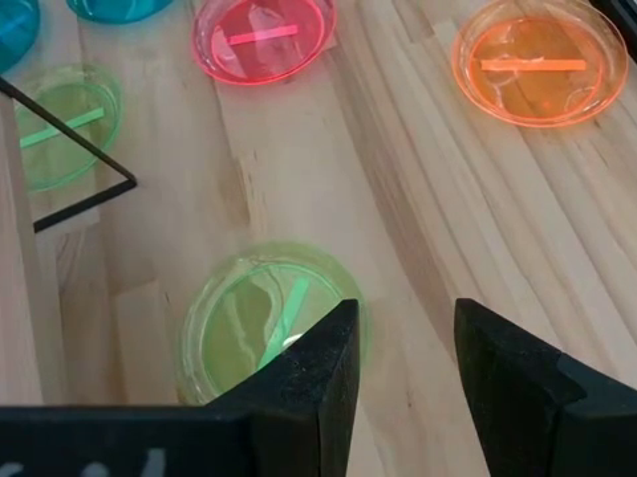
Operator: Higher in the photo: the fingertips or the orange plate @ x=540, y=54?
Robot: the orange plate @ x=540, y=54
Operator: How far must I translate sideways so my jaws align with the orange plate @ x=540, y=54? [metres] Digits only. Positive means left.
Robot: -0.155
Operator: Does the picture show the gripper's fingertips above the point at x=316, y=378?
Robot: yes
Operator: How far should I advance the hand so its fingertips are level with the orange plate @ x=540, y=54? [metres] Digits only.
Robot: 0.361
